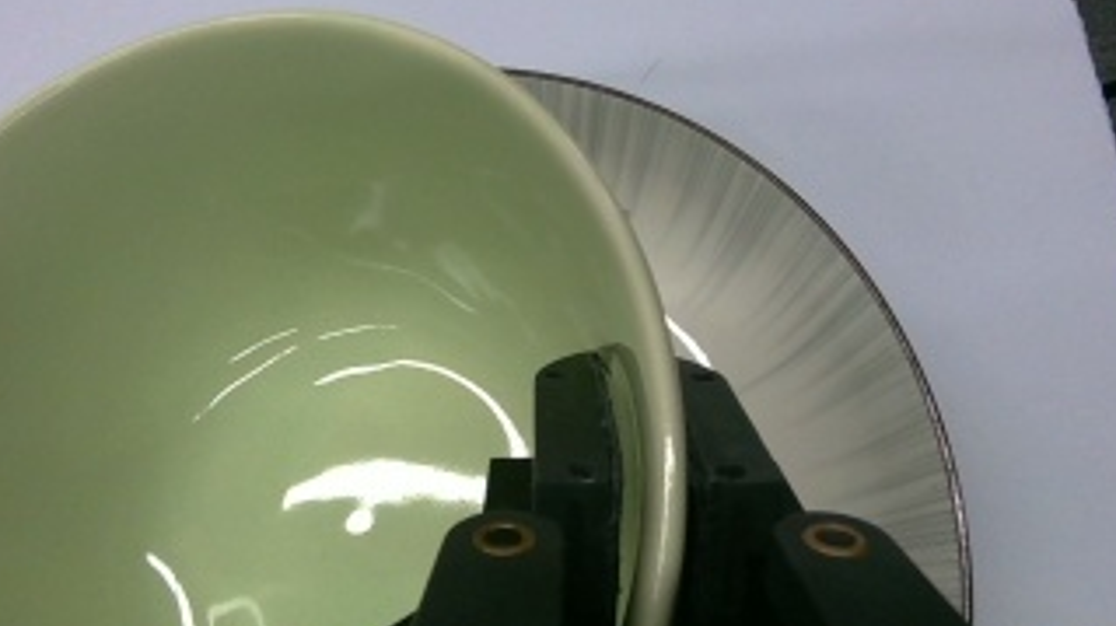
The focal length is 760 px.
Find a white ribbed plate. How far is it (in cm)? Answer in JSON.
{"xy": [799, 340], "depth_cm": 12.9}
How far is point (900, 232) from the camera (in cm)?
15.2
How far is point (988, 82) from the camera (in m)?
0.160
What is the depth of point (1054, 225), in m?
0.147
